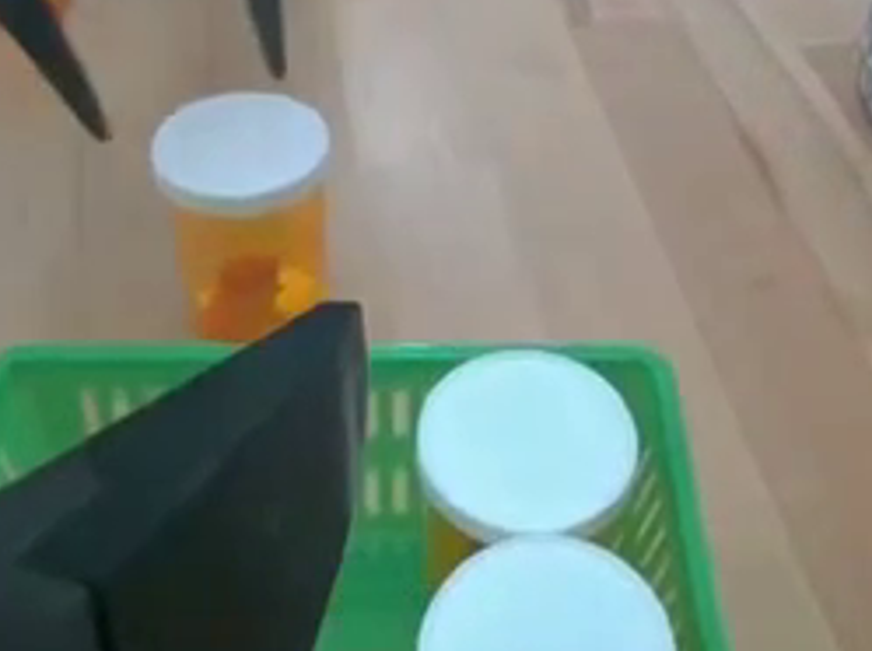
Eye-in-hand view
### width of the round white cap at (x=523, y=442)?
1.7 inches.

### What's the camera depth reading for the basket?
9.8 inches.

### Which sits in front relative to the camera, the pill bottle at (x=243, y=145) or the round white cap at (x=523, y=442)?
The round white cap.

